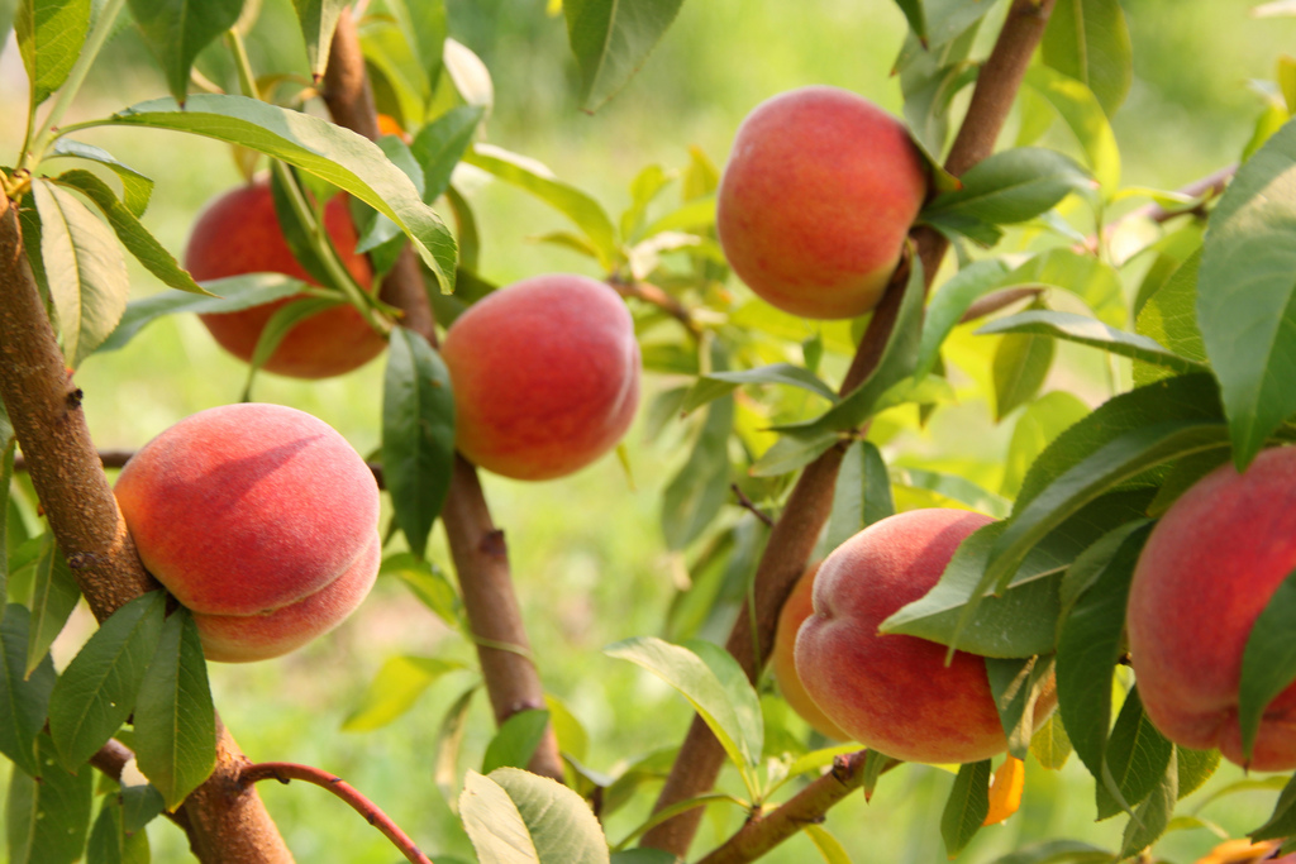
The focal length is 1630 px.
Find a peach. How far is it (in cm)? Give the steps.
Position in the image: (255, 525)
Edge pixels: (158, 437), (347, 612)
Apparent size = √((347 - 158)² + (612 - 437)²) = 258 px
Actual size ≈ 7.4 cm
Distance from the camera = focal length × actual size / apparent size = 1630 × 7.4 / 258 = 46.8 cm
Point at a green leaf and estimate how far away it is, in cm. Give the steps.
Position in the image: (313, 158)
Edge pixels: (139, 104), (452, 238)
Apparent size = √((452 - 139)² + (238 - 104)²) = 340 px
Actual size ≈ 9.1 cm
Distance from the camera = focal length × actual size / apparent size = 1630 × 9.1 / 340 = 43.6 cm
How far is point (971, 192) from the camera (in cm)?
59.4
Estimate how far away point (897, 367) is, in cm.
56.6
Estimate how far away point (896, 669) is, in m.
0.436
